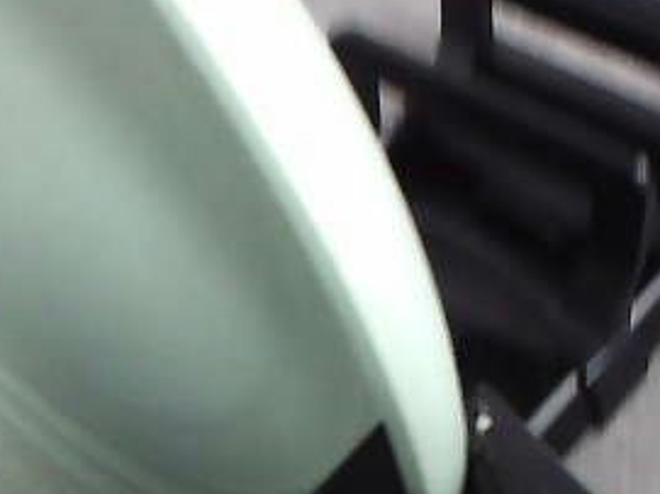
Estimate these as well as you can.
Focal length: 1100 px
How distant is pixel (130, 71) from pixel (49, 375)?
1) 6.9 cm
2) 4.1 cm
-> 1
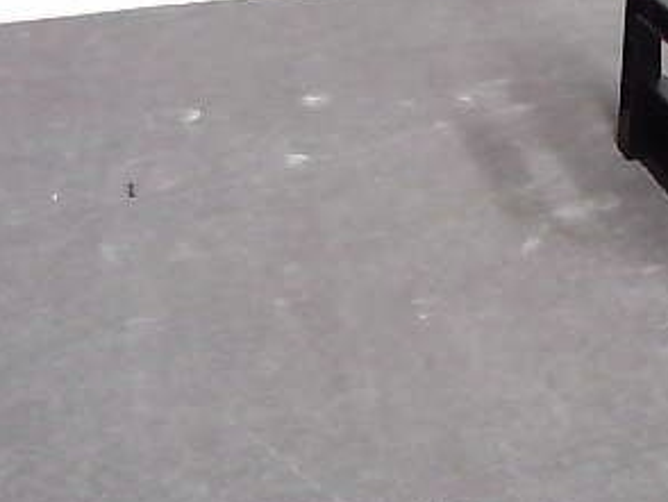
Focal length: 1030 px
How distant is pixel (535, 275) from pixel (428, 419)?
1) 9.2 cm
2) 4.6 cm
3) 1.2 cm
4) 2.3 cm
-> 1
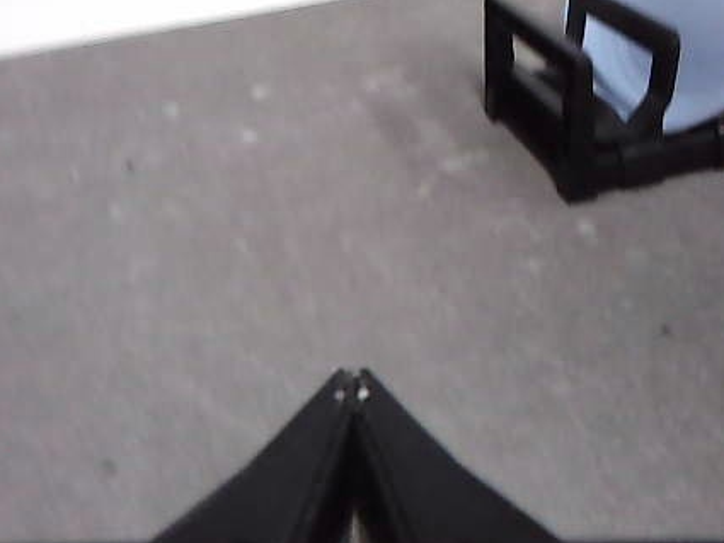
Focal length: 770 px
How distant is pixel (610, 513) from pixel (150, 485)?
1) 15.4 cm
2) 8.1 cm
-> 1
